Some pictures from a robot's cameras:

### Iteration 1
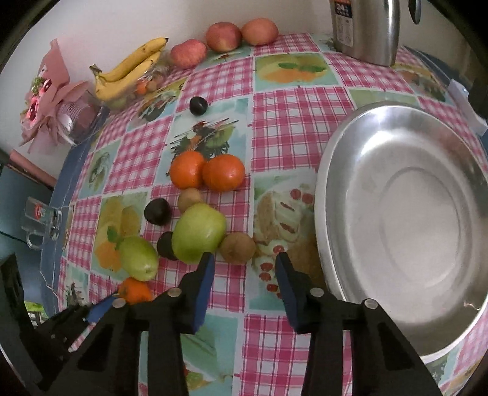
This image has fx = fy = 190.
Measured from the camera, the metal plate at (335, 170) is thirteen centimetres away.
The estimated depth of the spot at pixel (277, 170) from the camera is seventeen centimetres.
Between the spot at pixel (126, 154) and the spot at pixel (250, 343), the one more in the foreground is the spot at pixel (250, 343).

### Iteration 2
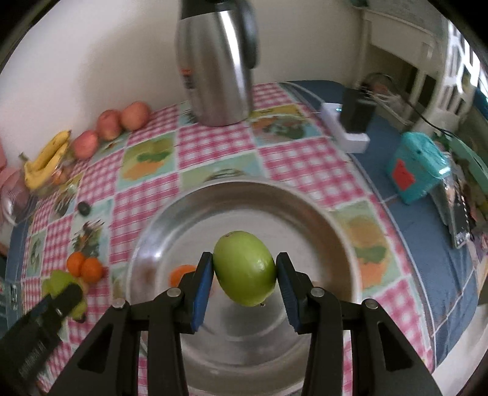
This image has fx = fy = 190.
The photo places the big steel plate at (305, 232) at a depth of twenty centimetres.

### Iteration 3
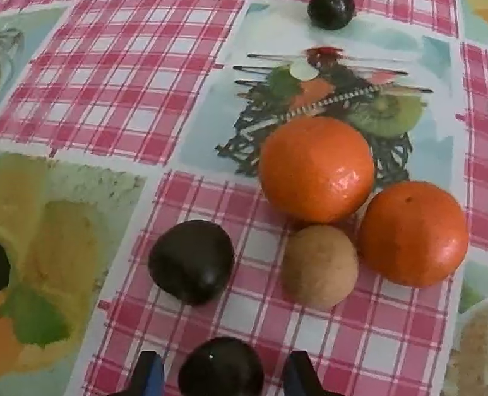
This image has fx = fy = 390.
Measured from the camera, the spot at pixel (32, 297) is fourteen centimetres away.
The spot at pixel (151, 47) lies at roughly twenty centimetres from the camera.
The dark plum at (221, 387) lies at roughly ten centimetres from the camera.

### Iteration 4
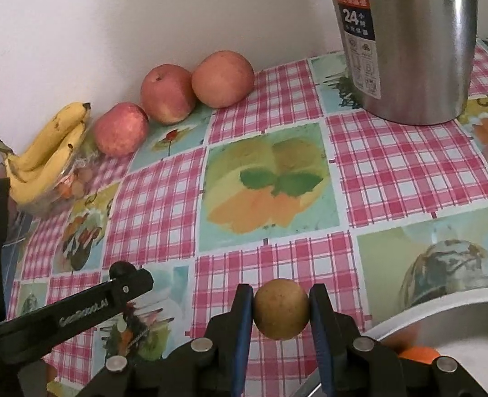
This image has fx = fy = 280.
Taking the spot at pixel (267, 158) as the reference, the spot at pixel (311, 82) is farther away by five centimetres.
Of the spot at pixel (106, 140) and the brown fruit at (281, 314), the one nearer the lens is the brown fruit at (281, 314).
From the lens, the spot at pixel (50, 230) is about thirty-six centimetres away.
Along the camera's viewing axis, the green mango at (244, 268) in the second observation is ten centimetres out.

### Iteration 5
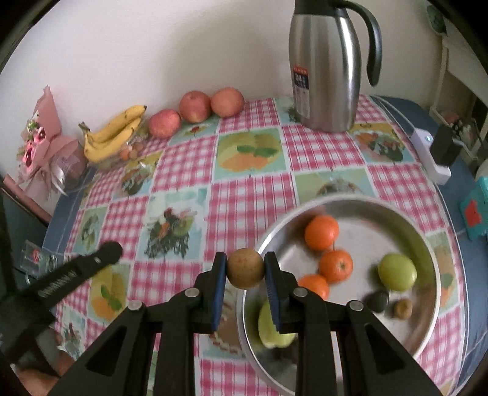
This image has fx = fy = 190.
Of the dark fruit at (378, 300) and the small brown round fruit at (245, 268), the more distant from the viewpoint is the dark fruit.
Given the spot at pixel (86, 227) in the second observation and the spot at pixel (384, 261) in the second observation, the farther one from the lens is the spot at pixel (86, 227) in the second observation.

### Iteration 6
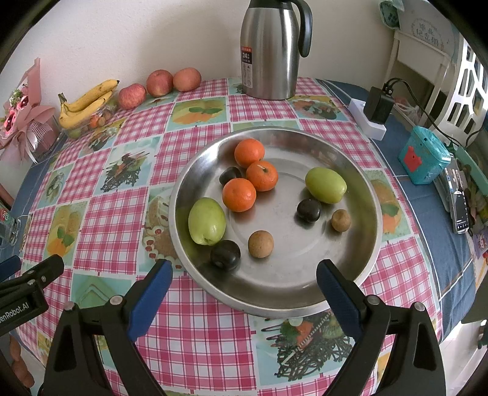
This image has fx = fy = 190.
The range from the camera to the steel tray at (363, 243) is seventeen centimetres.
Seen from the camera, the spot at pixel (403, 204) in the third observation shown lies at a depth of eleven centimetres.
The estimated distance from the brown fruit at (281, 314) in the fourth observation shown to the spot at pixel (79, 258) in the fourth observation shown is twenty-nine centimetres.
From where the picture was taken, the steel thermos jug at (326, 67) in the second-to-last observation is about twenty centimetres away.
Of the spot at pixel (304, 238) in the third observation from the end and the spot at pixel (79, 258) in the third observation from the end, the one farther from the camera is the spot at pixel (79, 258) in the third observation from the end.
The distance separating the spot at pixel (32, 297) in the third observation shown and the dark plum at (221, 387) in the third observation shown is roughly nine centimetres.
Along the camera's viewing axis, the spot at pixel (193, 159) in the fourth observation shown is twenty-nine centimetres out.
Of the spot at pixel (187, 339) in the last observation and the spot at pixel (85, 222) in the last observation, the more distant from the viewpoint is the spot at pixel (85, 222) in the last observation.
